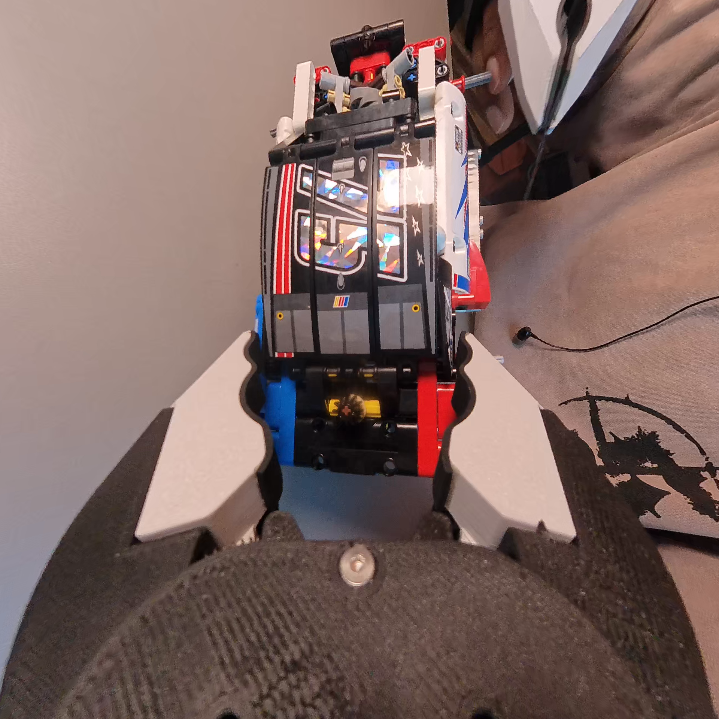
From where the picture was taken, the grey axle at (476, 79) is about 163 mm away.
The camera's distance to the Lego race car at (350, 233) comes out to 119 mm.
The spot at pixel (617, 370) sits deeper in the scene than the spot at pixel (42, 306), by 145 mm.
